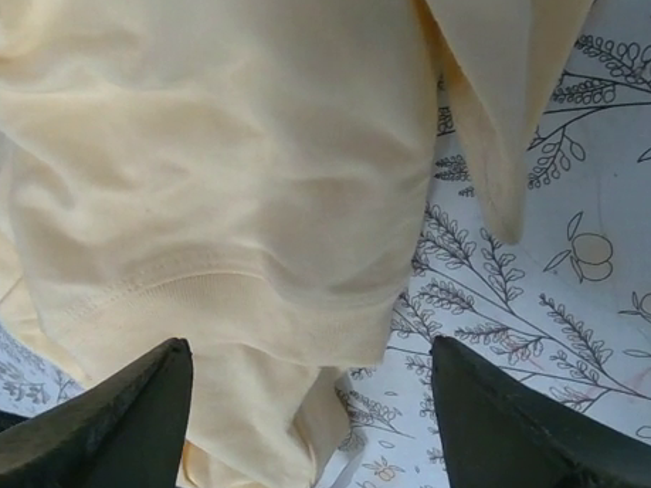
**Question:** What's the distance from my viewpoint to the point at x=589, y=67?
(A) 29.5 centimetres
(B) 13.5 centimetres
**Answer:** (B)

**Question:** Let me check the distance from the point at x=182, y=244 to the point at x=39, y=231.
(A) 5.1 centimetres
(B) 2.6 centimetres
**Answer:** (A)

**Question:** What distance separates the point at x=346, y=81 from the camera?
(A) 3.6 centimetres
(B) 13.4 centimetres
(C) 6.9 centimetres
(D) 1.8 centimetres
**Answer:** (B)

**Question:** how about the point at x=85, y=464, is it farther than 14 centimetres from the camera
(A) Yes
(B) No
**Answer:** (B)

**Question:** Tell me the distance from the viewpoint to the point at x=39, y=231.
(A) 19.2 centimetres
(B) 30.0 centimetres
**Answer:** (A)

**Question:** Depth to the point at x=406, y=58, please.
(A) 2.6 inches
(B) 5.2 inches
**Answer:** (B)

